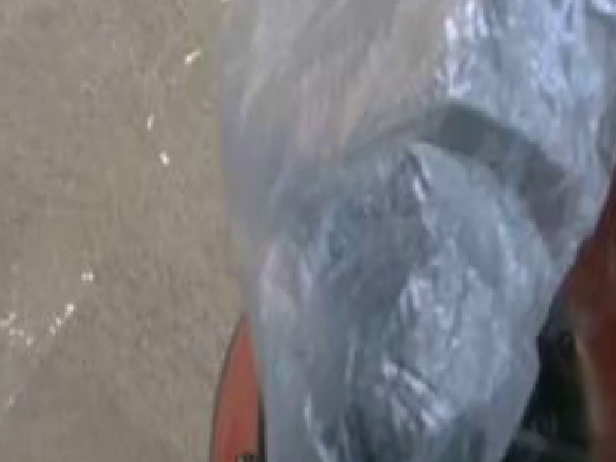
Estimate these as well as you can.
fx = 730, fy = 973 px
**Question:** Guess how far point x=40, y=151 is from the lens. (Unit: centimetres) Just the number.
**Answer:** 45

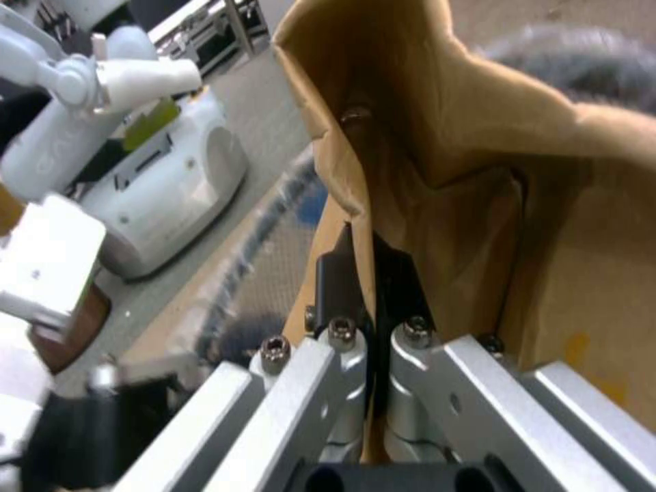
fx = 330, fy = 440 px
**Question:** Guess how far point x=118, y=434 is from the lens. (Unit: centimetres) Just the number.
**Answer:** 13

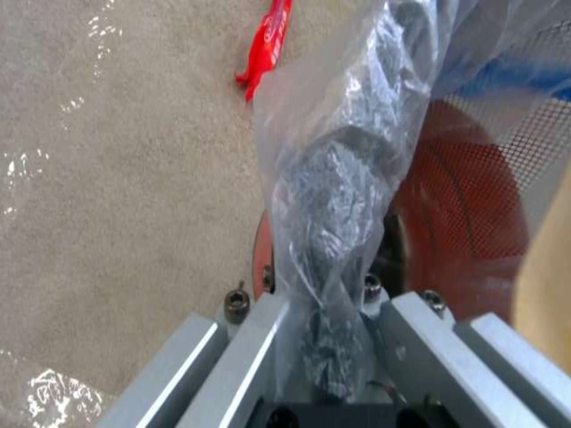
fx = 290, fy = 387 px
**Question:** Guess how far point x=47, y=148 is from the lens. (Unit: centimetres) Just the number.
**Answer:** 35

